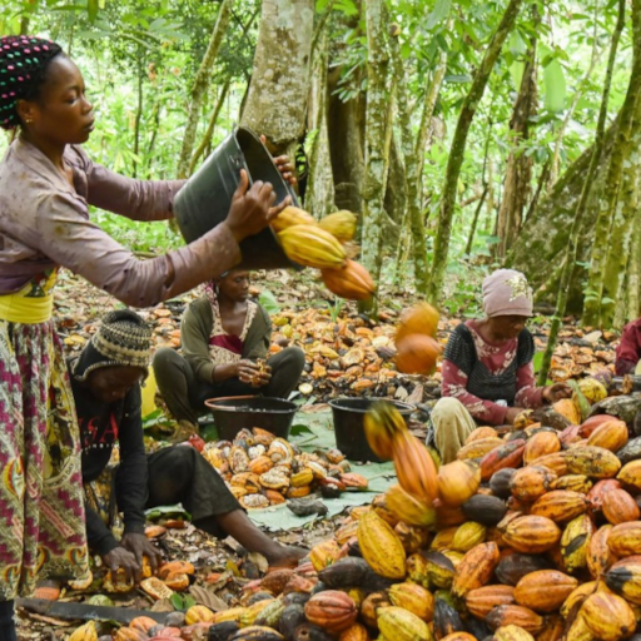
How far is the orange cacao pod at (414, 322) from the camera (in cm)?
209.7
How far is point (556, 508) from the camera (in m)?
1.861
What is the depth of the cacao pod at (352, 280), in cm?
185.1
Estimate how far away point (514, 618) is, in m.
1.718
